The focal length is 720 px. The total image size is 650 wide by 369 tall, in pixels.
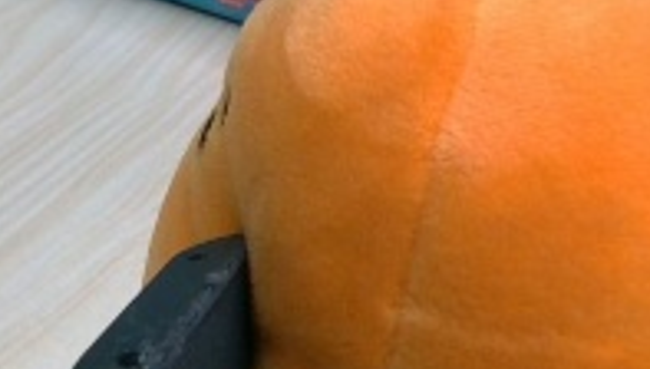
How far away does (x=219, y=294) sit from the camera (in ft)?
0.247

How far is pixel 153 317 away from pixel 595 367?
43 mm

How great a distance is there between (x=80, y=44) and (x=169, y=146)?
7.9 centimetres

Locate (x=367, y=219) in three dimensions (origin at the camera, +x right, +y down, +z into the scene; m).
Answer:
(0.004, 0.003, 0.070)

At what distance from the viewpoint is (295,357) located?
7.6 cm

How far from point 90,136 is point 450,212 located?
22.2 cm

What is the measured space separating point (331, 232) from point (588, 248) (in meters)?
0.025

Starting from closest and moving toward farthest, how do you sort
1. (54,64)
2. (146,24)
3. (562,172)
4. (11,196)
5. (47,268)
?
1. (562,172)
2. (47,268)
3. (11,196)
4. (54,64)
5. (146,24)

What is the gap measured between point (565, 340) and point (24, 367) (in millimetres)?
163

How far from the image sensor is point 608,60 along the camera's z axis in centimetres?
6.9

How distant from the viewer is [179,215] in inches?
3.97

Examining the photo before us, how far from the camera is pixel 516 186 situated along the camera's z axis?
66mm

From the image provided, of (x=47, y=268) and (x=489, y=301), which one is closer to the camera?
(x=489, y=301)

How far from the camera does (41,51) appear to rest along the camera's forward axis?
1.009 feet

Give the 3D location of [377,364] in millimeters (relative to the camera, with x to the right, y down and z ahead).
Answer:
(5, 18, 70)

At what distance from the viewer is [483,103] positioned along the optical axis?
6.8 centimetres

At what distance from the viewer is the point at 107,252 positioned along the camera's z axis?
0.736 ft

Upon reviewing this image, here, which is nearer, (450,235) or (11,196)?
(450,235)

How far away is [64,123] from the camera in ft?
0.892

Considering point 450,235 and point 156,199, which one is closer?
point 450,235

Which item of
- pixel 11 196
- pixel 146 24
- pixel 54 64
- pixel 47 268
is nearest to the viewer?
pixel 47 268

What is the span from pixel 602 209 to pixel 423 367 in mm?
23

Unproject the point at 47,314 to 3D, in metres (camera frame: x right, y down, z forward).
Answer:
(-0.074, 0.036, 0.204)
